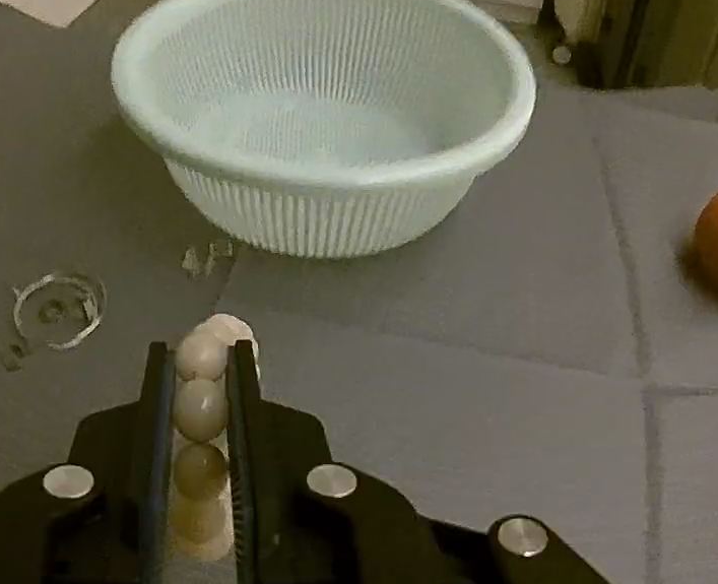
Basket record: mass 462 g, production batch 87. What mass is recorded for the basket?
462 g
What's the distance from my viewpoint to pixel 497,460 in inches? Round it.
9in.
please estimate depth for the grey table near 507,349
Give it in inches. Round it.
11in.
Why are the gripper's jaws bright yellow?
The gripper's jaws are actually black, not bright yellow.
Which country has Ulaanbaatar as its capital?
Ulaanbaatar is the capital of Mongolia.
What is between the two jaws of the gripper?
A row of pale, rounded, bead-like shapes is between the jaws.
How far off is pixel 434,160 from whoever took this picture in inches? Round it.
9in.
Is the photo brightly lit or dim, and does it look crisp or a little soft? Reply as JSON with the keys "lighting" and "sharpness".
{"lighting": "dim", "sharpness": "a little soft"}
